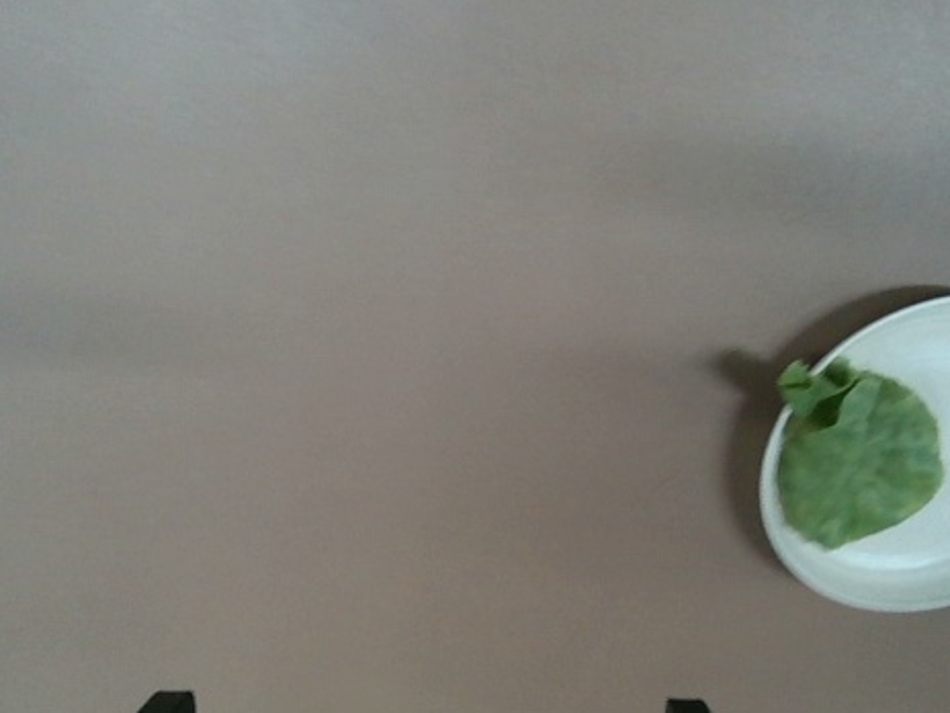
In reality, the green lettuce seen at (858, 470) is 0.09 m wide.
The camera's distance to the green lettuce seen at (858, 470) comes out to 0.46 m.
